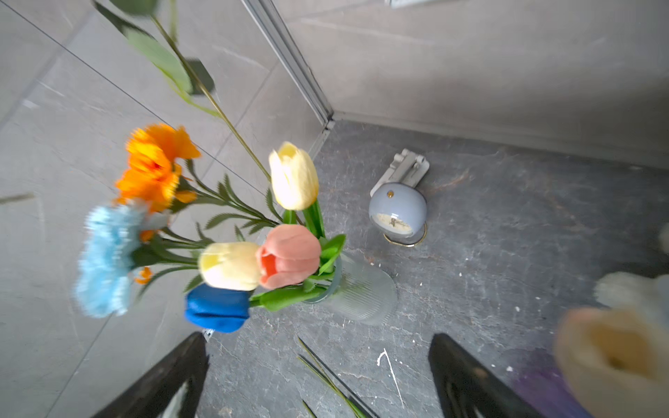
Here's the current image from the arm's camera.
estimated width of the pink tulip at pixel 289,253: 3.8cm
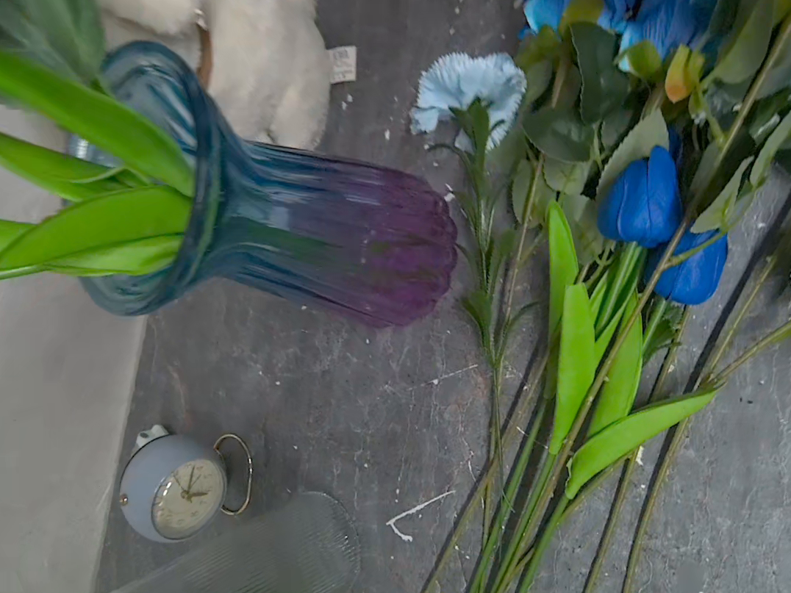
estimated width of the blue tulip at pixel 638,216: 3.5cm
